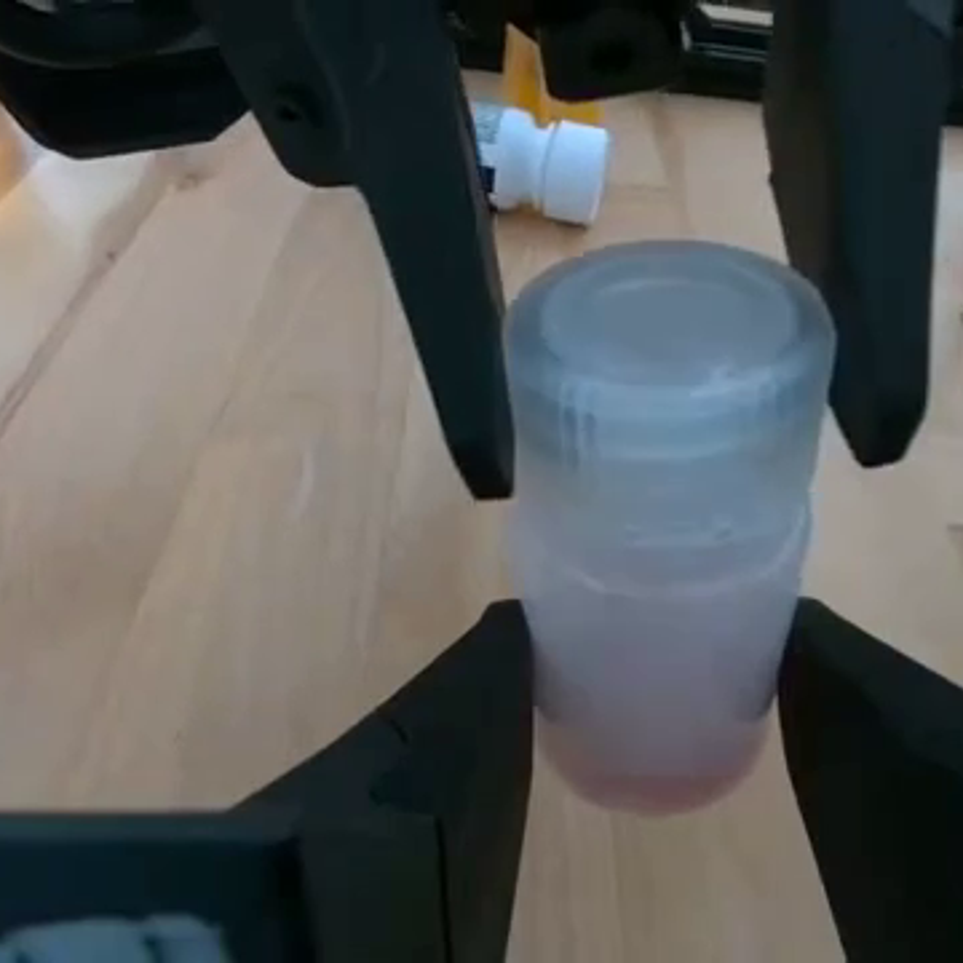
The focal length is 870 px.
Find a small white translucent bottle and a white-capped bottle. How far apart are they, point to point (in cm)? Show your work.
Small white translucent bottle: pixel (672, 335), depth ≈ 8.3 cm
White-capped bottle: pixel (541, 161), depth ≈ 30.1 cm
Difference across the image ≈ 10.0 cm
Depth difference = 30.1 - 8.3 = 21.8 cm
Total distance = √(difference across the image² + depth difference²) = √(10.0² + 21.8²) = 24.0 cm
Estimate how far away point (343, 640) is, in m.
0.175
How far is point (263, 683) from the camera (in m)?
0.166
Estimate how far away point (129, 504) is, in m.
0.195
